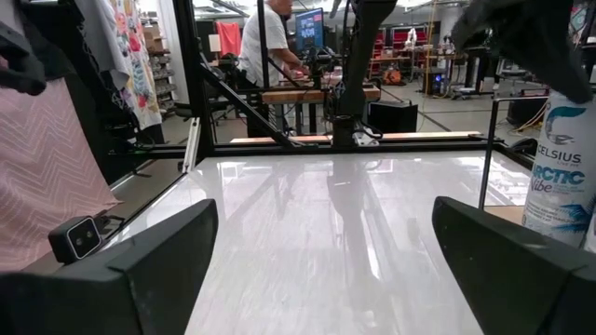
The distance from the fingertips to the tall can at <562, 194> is 11.7 in.
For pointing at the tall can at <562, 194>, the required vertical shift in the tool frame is down.
